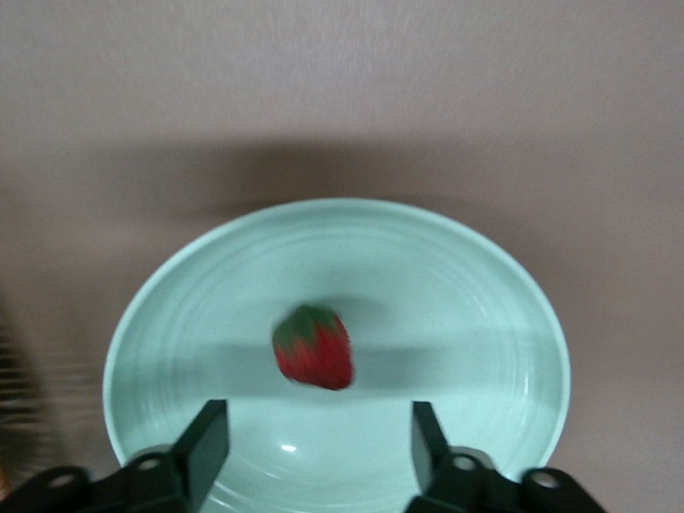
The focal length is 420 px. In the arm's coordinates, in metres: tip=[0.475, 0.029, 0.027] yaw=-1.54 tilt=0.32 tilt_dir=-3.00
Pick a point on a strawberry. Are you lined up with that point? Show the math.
Strawberry: at (312, 347)
Spot straight below the gripper: (320, 363)
Offset right in the image: about -0.001 m
Offset up in the image: about 0.028 m
Image right, in the arm's axes = (cos(yaw), sin(yaw)) = (cos(-1.54), sin(-1.54)) = (0.031, -1.000)
Image up, in the arm's axes = (-sin(yaw), cos(yaw)) = (1.000, 0.031)
Move = offset right * image right + offset up * image up = -0.001 * (0.031, -1.000) + 0.028 * (1.000, 0.031) = (0.028, 0.002) m
New position = tip + move = (0.475, 0.029) + (0.028, 0.002) = (0.503, 0.031) m
Distance to move = sqrt(0.028^2 + 0.002^2) = 0.028 m
Lined up (within 0.02 m)? 0.028 >= 0.02, so no
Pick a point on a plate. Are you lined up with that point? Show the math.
Plate: at (452, 326)
Spot straight below the gripper: (320, 363)
Offset right in the image: about 0.061 m
Offset up in the image: about 0.019 m
Image right, in the arm's axes = (cos(yaw), sin(yaw)) = (cos(-1.54), sin(-1.54)) = (0.031, -1.000)
Image up, in the arm's axes = (-sin(yaw), cos(yaw)) = (1.000, 0.031)
Move = offset right * image right + offset up * image up = 0.061 * (0.031, -1.000) + 0.019 * (1.000, 0.031) = (0.021, -0.060) m
New position = tip + move = (0.475, 0.029) + (0.021, -0.060) = (0.496, -0.031) m
Distance to move = sqrt(0.021^2 + (-0.060)^2) = 0.064 m
Lined up (within 0.02 m)? 0.064 >= 0.02, so no
